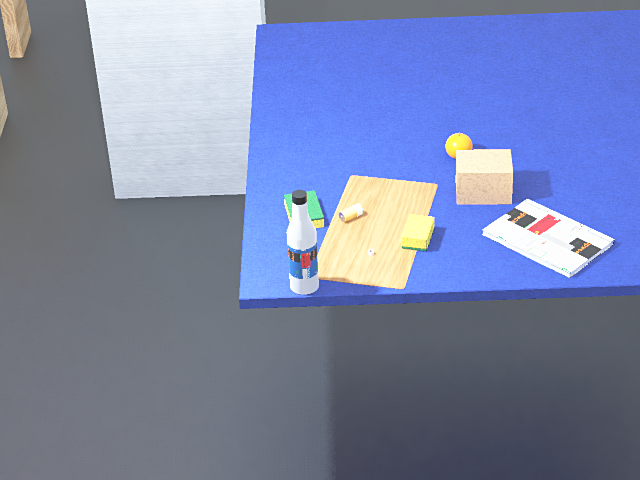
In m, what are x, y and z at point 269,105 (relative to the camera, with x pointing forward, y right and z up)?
(3.574, -0.127, 0.337)

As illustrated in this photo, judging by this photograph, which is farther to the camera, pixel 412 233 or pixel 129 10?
pixel 129 10

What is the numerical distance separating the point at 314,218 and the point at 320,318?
3.146 ft

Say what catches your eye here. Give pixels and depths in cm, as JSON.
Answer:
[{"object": "battery", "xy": [350, 213], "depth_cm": 313.9}, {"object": "sponge", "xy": [417, 232], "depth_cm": 304.9}]

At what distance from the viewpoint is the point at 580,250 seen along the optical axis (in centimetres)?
301.1

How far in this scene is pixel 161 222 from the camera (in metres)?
4.454

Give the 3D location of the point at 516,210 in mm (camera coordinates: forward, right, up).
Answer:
(3139, 433, 65)

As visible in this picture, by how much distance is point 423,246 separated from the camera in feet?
9.979

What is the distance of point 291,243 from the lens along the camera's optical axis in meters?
2.879

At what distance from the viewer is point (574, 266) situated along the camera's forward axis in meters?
2.967

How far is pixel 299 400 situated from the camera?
3.765 metres

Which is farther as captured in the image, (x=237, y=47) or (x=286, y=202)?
(x=237, y=47)

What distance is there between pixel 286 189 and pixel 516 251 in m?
0.563

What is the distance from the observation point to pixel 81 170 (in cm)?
471.5

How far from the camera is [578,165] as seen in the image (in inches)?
129.85

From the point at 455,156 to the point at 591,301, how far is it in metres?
0.943

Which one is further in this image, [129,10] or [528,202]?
[129,10]

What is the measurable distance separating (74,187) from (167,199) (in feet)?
1.060
